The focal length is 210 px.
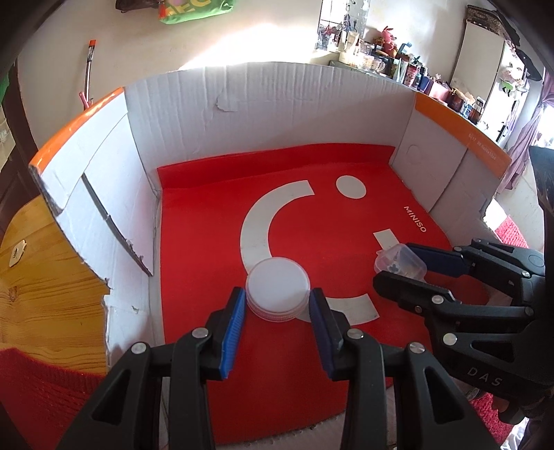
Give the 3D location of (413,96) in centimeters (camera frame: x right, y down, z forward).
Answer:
(14.8, -15.6, 15.4)

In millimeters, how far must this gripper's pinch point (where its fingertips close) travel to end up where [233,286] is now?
29

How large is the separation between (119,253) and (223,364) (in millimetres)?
85

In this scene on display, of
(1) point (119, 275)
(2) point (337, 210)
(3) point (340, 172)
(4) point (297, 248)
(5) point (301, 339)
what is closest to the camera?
(1) point (119, 275)

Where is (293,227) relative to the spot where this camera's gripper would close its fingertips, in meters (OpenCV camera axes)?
(0.013, -0.044, 0.034)

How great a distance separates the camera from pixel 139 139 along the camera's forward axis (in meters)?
0.128

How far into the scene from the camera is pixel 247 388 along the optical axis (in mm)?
94

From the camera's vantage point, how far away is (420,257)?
13.4 centimetres

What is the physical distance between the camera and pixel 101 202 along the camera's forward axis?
7.8 cm

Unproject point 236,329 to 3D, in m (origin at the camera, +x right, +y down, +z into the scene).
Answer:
(-0.019, 0.042, 0.092)

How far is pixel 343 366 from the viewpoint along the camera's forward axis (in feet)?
0.215

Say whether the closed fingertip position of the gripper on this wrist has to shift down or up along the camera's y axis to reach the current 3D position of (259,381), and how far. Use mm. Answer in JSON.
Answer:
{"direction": "down", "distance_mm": 42}

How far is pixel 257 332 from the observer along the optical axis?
0.377 feet

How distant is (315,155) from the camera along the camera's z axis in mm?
199

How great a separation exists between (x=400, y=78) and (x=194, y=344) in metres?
1.440

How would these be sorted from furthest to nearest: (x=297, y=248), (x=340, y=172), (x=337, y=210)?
(x=340, y=172) → (x=337, y=210) → (x=297, y=248)

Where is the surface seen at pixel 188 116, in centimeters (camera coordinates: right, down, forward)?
(-6.9, -9.6, 13.4)

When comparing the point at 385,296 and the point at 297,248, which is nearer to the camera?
the point at 385,296

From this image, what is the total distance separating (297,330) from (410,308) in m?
0.069

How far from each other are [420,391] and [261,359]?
85 mm

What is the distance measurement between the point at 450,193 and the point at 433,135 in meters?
0.063

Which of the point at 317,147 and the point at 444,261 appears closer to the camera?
the point at 444,261

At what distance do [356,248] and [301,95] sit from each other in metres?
0.136

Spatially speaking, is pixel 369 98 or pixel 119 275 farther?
pixel 369 98

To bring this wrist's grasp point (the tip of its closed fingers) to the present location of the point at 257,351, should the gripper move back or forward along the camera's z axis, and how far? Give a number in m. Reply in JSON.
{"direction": "back", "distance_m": 0.022}

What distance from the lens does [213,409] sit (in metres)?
0.083

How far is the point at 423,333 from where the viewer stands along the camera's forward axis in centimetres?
11.3
